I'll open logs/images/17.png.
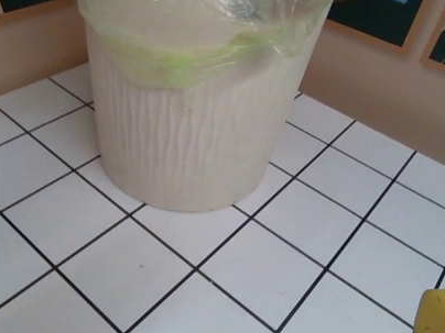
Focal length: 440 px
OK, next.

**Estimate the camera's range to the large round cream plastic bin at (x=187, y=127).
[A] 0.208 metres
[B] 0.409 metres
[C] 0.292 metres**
B

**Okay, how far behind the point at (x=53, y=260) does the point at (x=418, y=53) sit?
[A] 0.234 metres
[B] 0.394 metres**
A

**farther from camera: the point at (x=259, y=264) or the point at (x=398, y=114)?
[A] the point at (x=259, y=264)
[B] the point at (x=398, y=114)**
B

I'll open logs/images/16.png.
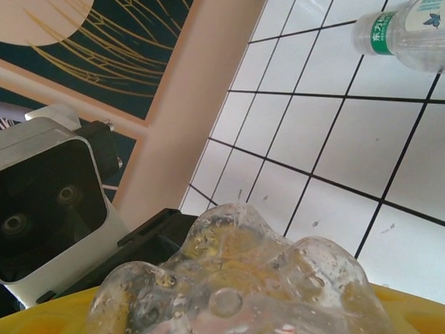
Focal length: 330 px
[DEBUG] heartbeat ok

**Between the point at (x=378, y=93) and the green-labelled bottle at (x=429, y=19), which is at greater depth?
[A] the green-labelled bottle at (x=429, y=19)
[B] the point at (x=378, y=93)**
B

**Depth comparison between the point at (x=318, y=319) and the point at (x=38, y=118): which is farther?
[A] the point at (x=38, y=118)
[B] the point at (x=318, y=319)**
A

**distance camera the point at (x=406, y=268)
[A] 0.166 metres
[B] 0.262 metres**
B

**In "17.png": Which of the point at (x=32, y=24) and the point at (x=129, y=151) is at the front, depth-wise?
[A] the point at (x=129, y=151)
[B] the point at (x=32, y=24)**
A

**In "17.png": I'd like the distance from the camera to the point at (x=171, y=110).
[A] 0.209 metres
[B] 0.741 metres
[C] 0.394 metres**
C

